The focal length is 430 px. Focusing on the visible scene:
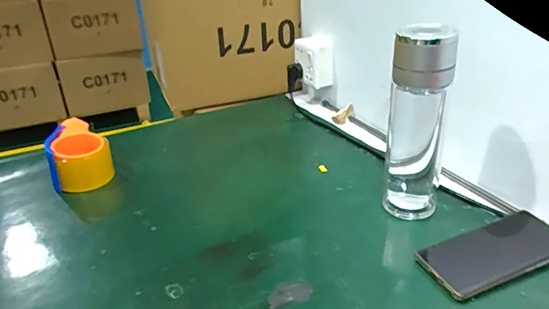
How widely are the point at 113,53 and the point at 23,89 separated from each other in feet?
1.57

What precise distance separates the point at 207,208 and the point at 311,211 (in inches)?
5.88

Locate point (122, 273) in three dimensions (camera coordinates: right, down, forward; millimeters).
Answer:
(-181, 142, 510)

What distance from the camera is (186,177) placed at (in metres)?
0.70

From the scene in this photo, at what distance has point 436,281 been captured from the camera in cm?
47.3

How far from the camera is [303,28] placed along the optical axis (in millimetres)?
961

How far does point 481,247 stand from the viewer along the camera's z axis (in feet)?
1.95

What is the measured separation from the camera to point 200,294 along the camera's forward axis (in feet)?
1.57

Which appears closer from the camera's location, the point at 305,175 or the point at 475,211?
the point at 475,211

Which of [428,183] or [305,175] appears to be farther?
[305,175]

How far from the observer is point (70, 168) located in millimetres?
657

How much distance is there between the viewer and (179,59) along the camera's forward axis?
94.0 centimetres

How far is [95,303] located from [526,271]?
0.47 meters

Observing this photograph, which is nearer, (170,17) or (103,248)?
(103,248)

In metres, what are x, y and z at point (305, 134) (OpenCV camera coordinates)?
(0.058, -0.039, 0.823)

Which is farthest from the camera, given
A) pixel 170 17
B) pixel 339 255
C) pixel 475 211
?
pixel 170 17

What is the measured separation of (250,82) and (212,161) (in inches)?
12.00

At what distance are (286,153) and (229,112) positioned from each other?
0.21 metres

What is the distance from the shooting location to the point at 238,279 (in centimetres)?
49.8

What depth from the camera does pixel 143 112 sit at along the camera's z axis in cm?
276.8

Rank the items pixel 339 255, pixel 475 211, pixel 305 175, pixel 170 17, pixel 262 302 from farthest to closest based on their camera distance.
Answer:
pixel 170 17 → pixel 305 175 → pixel 475 211 → pixel 339 255 → pixel 262 302

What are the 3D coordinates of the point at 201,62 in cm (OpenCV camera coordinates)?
(-16.0, -20.2, 94.2)

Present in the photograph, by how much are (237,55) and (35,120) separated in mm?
1838
